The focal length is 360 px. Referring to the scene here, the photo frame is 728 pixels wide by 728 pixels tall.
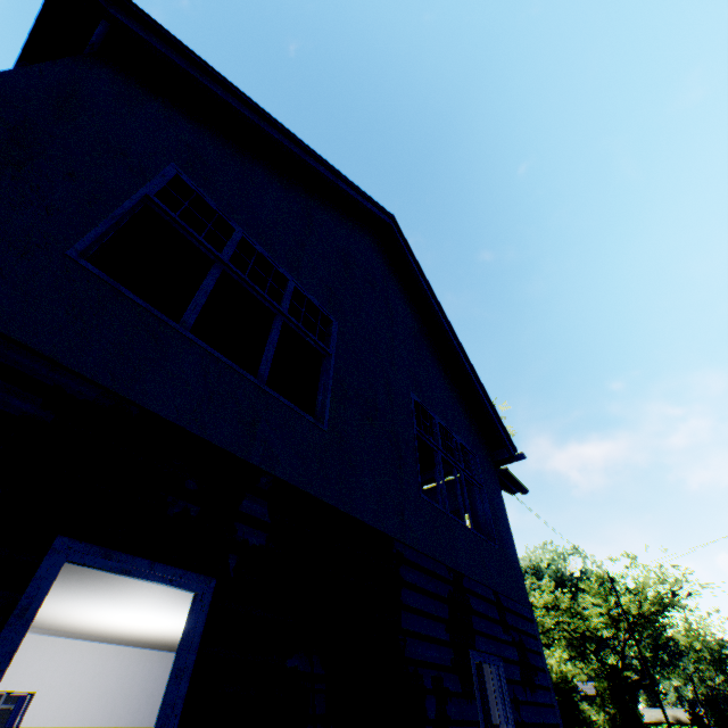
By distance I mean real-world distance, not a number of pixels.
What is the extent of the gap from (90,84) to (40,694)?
12.2 metres

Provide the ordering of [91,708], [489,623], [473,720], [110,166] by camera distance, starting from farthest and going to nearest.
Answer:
[91,708] > [489,623] > [473,720] > [110,166]

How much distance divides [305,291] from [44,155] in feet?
9.85

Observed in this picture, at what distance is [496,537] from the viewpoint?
730 centimetres

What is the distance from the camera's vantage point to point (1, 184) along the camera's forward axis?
2.55 metres

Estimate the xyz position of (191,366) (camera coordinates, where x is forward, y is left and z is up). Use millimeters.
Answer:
(3182, 1506, -25)

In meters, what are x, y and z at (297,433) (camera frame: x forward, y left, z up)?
(3.90, 0.71, -0.75)

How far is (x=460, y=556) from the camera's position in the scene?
18.7 ft

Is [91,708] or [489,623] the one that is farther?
[91,708]

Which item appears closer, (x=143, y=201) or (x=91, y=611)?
(x=143, y=201)

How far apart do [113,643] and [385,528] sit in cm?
1000

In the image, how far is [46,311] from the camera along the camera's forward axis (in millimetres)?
2436

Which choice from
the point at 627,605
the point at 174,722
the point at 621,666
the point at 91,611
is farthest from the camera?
the point at 621,666

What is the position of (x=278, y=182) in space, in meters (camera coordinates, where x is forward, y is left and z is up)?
(6.18, 1.46, 3.08)

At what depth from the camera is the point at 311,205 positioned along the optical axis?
6918mm

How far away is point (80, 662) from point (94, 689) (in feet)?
2.51

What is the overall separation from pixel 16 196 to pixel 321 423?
3.27 metres

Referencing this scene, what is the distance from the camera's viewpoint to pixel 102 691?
9086 mm

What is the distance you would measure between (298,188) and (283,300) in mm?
3179

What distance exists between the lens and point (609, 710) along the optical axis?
78.6ft

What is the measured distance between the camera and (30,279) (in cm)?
244

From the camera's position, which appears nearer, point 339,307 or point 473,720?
point 473,720

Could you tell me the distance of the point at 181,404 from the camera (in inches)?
116
